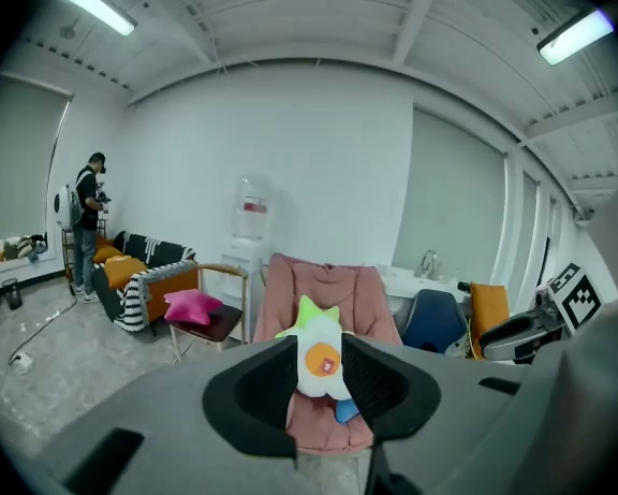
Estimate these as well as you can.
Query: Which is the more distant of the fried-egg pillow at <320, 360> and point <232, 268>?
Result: Farther: point <232, 268>
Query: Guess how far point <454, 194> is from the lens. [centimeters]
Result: I'd say 119.1 centimeters.
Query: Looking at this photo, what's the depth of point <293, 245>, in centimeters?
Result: Point <293, 245> sits about 133.1 centimeters away.
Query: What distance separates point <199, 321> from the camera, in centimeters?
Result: I'd estimate 68.8 centimeters.
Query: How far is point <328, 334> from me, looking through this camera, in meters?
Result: That's 0.558 meters.
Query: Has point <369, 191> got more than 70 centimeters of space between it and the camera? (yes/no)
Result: Yes
